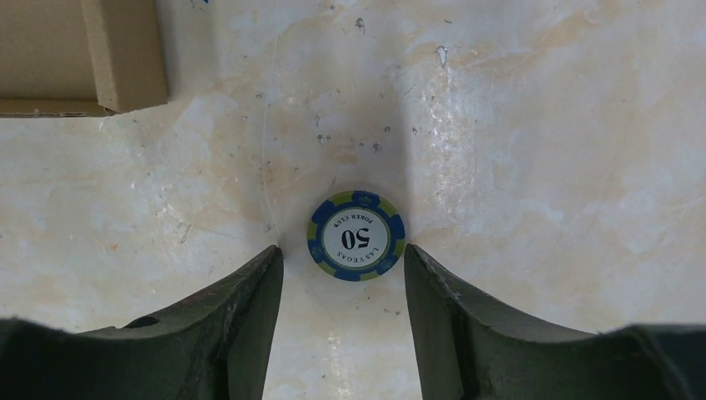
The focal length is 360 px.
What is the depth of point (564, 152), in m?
0.138
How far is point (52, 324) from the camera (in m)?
0.164
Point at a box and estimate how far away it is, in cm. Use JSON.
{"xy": [82, 67], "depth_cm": 12.4}
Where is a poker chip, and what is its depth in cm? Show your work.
Location: (356, 227)
Endpoints: (308, 242), (404, 229)
Apparent span = √((404 − 308)² + (242 − 229)²) = 97 px
Physical span ≈ 3.9 cm
Depth = focal length × physical span / apparent span = 360 × 3.9 / 97 = 14.5 cm
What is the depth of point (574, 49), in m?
0.125
